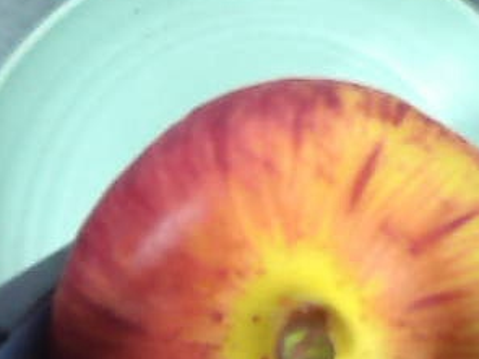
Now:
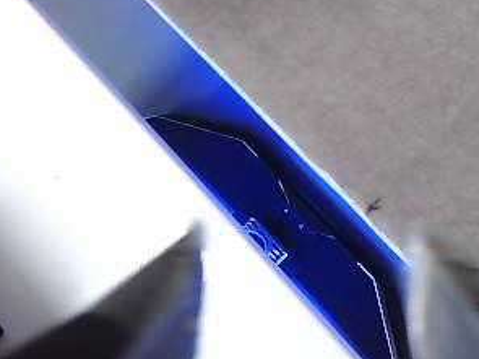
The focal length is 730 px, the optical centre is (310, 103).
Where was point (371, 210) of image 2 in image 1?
out of view
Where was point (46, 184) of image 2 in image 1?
out of view
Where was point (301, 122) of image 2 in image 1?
out of view
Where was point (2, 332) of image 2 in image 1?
out of view
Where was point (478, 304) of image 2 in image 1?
on the gripper
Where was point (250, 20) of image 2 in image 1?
out of view
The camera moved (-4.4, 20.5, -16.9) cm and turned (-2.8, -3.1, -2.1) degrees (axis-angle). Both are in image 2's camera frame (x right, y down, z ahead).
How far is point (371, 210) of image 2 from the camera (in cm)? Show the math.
Match in image 1: out of view, so can't triangulate
Depth by eye ≈ 37.8 cm
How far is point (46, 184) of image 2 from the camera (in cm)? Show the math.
Match in image 1: out of view, so can't triangulate
Depth by eye ≈ 39.9 cm
